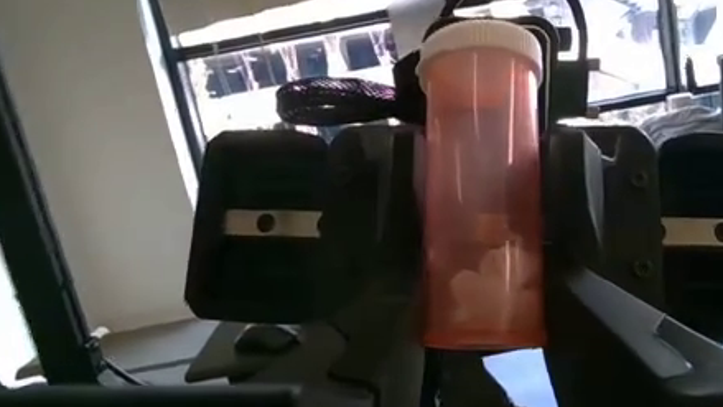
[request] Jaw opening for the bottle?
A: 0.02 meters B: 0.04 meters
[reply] A
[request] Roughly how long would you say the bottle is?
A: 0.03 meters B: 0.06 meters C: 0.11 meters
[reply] B
